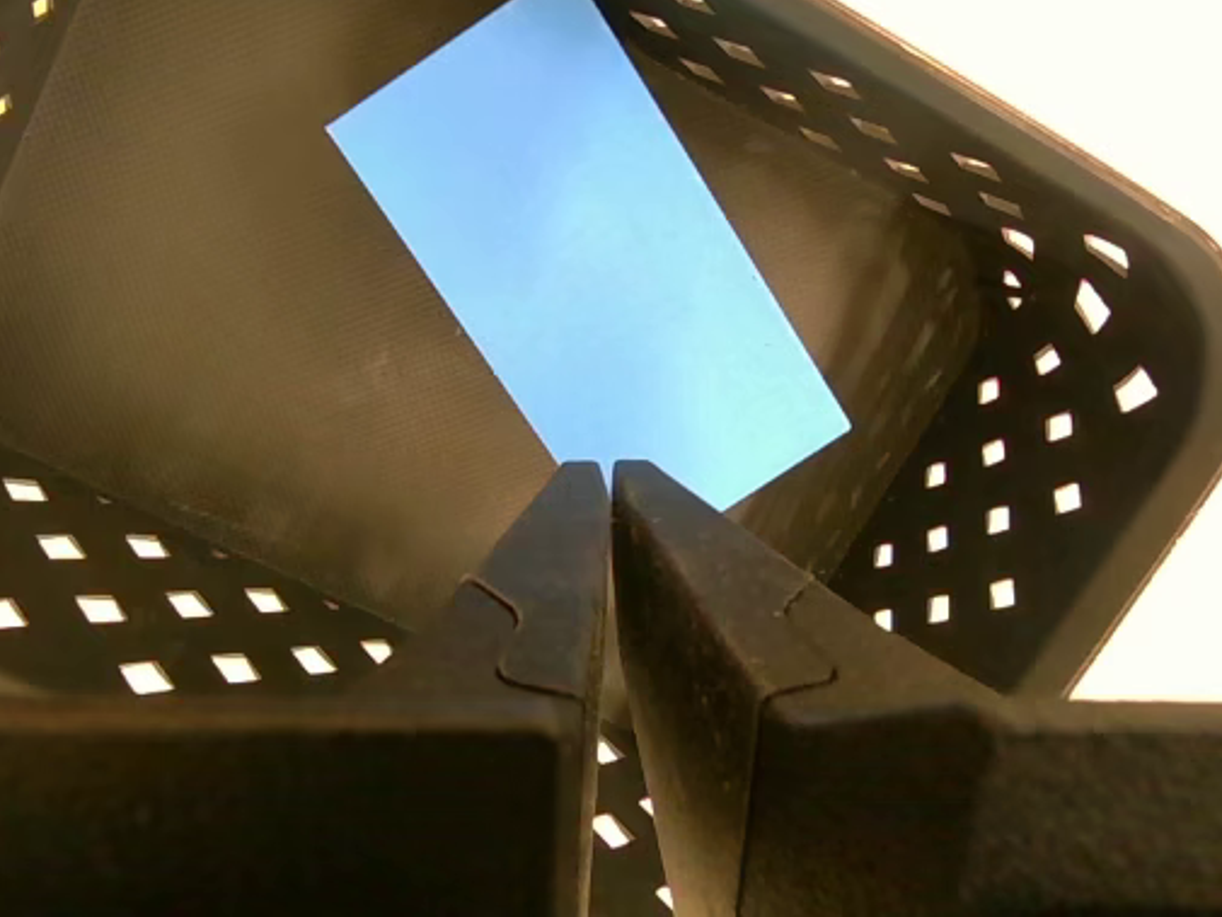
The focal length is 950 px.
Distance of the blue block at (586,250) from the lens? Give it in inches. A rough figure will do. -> Approx. 6 inches.
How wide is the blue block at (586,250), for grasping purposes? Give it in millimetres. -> Approx. 46 millimetres.
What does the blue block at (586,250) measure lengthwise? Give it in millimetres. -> Approx. 92 millimetres.
